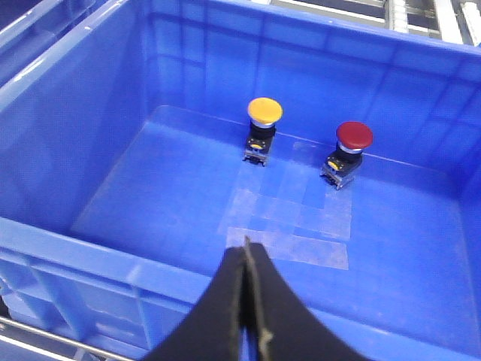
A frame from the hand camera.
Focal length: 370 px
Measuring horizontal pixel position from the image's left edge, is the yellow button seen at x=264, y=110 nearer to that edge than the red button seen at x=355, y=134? Yes.
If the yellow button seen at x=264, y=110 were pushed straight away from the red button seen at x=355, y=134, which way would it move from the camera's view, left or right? Left.
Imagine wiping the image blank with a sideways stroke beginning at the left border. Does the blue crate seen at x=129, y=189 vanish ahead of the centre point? Yes.
